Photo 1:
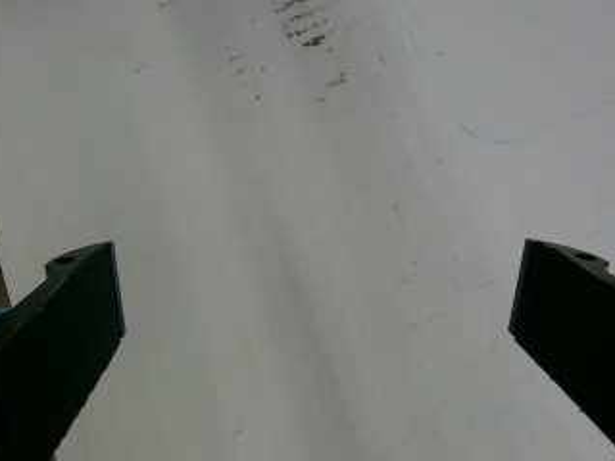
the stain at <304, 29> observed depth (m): 0.283
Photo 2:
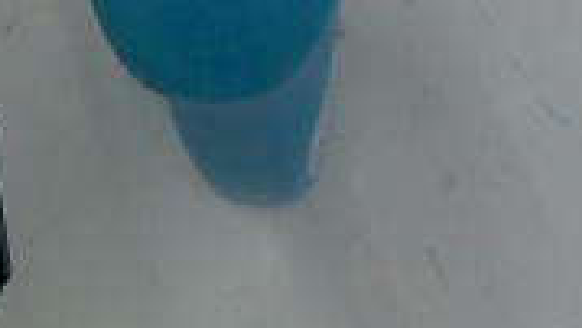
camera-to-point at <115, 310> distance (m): 0.263
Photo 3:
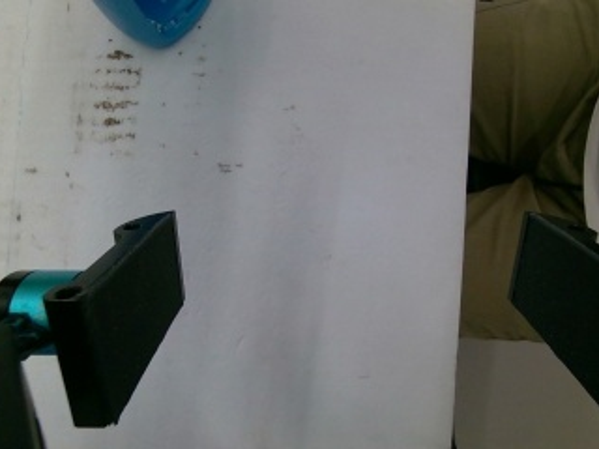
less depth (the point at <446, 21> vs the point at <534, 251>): point at <534, 251>
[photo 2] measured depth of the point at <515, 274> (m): 0.263
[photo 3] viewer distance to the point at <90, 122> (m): 0.273
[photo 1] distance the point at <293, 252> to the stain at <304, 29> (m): 0.153
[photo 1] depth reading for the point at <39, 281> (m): 0.238
